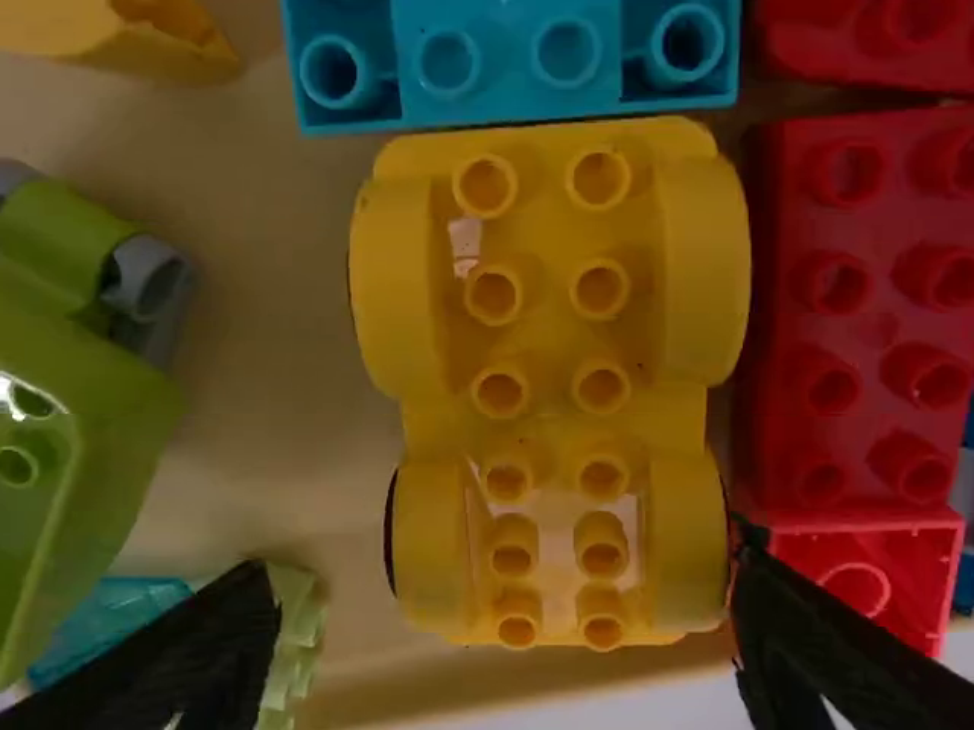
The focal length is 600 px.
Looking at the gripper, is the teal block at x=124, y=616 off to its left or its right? left
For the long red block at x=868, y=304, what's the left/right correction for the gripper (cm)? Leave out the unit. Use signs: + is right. 6
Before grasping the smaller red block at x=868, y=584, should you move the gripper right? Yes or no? yes
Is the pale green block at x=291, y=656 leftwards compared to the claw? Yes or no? yes
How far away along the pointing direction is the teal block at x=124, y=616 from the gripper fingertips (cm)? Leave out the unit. 3
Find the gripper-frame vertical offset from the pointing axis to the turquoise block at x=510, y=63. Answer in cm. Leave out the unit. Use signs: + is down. -7
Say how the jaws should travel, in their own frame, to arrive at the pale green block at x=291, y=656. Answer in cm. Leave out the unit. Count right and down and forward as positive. -4, 3, 1
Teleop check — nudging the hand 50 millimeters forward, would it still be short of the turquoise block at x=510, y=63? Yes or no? no
